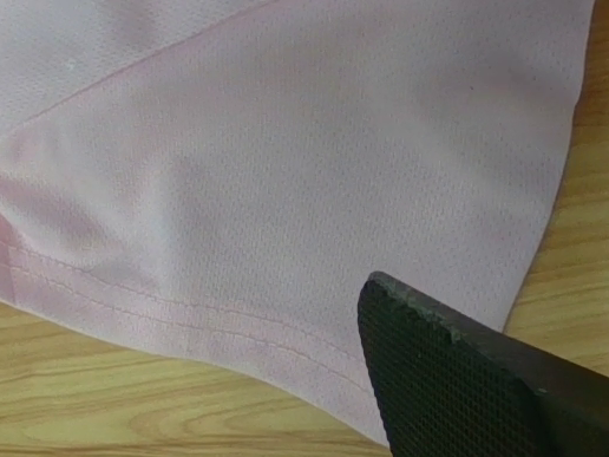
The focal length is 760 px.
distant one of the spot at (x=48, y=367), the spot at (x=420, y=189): spot at (x=48, y=367)
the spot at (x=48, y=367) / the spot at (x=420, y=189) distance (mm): 138
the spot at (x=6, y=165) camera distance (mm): 226
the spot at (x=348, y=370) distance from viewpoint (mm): 216
